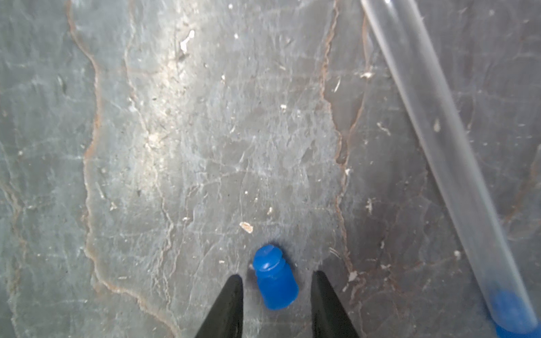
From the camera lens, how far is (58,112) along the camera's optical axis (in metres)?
0.094

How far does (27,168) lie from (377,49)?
154mm

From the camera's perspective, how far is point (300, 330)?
0.117 m

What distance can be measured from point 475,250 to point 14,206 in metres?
0.210

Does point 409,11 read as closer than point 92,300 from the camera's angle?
Yes

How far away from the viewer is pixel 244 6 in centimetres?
8.4

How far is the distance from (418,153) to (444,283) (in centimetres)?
6.2

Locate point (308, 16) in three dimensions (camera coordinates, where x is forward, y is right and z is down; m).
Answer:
(0.085, 0.014, -0.054)

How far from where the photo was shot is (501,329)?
0.349ft

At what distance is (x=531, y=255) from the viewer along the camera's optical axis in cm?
10.5

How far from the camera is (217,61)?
0.089 m

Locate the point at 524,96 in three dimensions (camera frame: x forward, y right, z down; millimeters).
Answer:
(90, 102, -27)

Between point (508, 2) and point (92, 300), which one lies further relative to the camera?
point (92, 300)

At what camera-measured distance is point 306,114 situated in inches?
3.65

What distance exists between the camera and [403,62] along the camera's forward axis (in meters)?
0.088

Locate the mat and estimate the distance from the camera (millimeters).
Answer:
[199, 124], 94 millimeters

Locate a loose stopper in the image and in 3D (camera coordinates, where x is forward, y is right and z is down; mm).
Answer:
(276, 284), at (103, 3, 48)

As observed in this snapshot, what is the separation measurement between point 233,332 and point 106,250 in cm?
7.3
